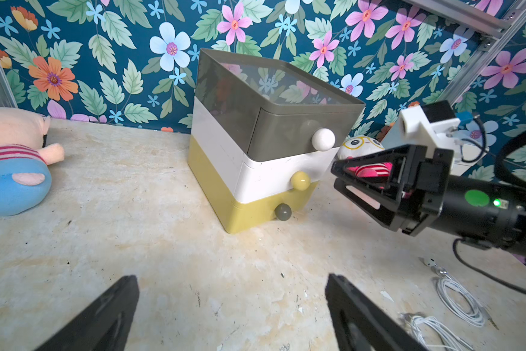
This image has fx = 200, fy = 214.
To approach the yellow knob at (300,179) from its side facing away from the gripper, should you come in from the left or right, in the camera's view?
right
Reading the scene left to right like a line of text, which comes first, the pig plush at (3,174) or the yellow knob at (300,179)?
the pig plush
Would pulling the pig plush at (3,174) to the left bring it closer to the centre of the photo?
no
